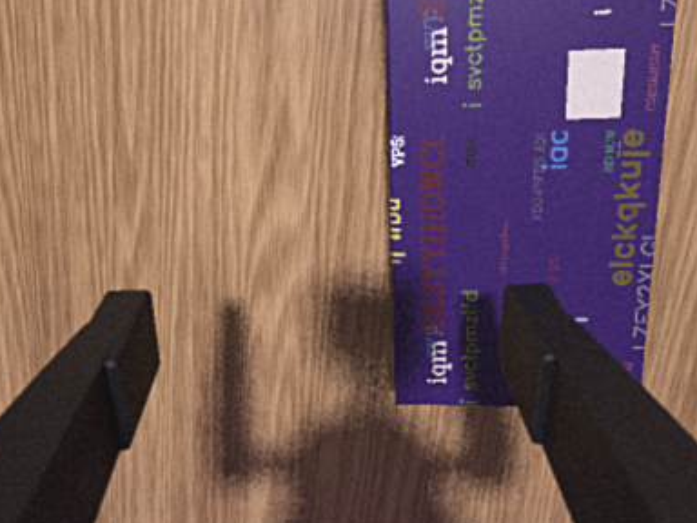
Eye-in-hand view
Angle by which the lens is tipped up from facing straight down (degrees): 22
